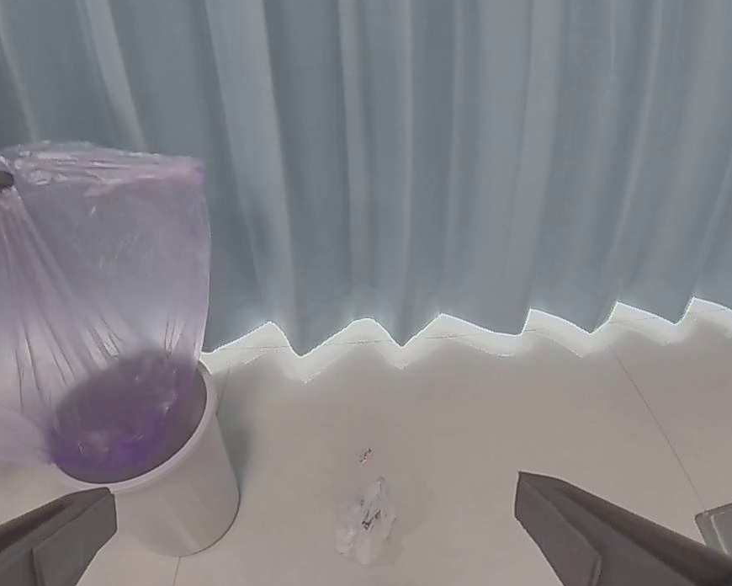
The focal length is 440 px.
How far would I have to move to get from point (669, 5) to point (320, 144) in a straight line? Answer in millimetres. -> roughly 602 millimeters
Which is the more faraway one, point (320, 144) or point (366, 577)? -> point (320, 144)
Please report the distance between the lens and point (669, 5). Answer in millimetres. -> roughly 524 millimeters
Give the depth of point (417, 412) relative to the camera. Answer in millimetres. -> roughly 769 millimeters
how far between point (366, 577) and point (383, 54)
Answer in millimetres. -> roughly 729 millimeters
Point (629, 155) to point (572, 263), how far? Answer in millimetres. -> roughly 234 millimeters
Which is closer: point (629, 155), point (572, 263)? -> point (629, 155)
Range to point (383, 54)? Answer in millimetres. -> roughly 587 millimeters
